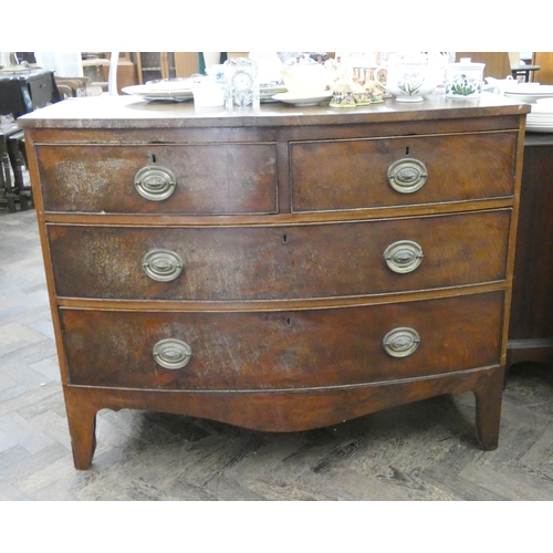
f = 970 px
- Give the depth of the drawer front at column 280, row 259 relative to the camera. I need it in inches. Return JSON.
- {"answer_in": 91.5}
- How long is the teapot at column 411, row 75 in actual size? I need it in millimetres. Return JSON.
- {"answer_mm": 169}
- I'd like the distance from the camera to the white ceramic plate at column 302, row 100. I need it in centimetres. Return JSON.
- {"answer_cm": 233.8}
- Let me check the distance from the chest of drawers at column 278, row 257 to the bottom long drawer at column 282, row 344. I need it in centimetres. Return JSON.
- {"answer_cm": 23.1}
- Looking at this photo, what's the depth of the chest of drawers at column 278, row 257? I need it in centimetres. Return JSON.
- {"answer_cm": 232.2}
